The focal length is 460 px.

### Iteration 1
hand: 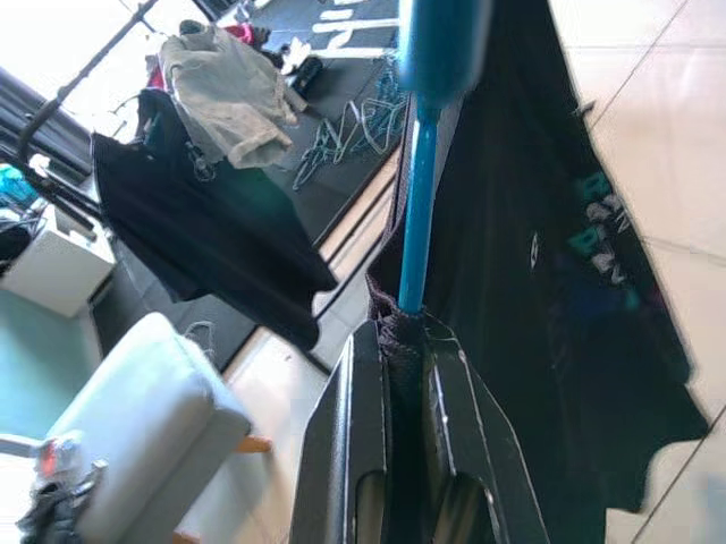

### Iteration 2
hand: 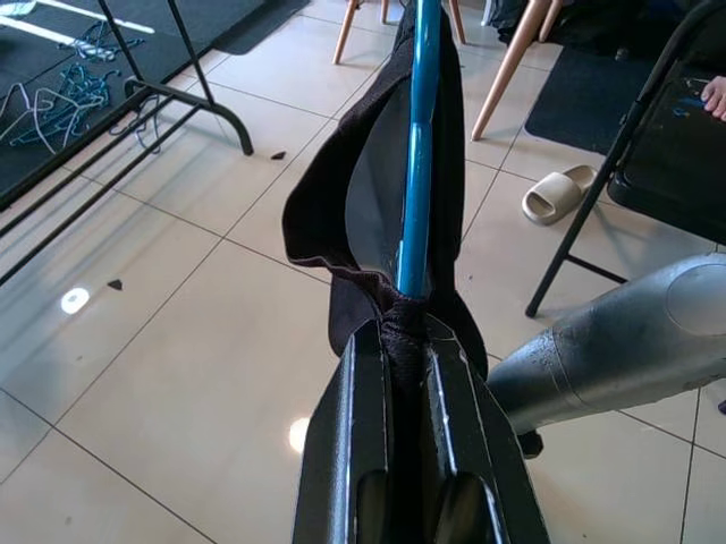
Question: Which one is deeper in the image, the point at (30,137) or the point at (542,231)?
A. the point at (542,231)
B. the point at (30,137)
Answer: B. the point at (30,137)

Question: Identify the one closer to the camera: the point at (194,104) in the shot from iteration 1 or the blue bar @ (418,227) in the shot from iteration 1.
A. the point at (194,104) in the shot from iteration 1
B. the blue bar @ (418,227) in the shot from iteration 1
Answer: B. the blue bar @ (418,227) in the shot from iteration 1

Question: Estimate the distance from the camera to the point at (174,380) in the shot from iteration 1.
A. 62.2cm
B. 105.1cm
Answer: B. 105.1cm

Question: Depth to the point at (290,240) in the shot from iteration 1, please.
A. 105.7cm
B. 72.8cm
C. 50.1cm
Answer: A. 105.7cm

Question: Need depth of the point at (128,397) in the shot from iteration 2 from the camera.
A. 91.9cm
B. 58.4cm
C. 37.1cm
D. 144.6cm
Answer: A. 91.9cm

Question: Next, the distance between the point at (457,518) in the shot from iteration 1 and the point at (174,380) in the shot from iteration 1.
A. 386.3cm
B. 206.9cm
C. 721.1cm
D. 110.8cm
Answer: D. 110.8cm

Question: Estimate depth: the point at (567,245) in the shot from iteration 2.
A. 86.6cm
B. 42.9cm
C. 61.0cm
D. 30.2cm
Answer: A. 86.6cm

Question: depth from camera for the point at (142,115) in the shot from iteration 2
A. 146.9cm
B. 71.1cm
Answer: A. 146.9cm

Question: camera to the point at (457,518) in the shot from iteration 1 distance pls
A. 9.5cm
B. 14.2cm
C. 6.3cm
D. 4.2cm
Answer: C. 6.3cm

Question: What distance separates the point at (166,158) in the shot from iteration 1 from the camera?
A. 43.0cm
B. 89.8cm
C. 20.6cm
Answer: B. 89.8cm

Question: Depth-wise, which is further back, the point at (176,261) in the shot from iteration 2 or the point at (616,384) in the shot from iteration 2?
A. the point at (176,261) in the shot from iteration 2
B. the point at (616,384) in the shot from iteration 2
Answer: A. the point at (176,261) in the shot from iteration 2

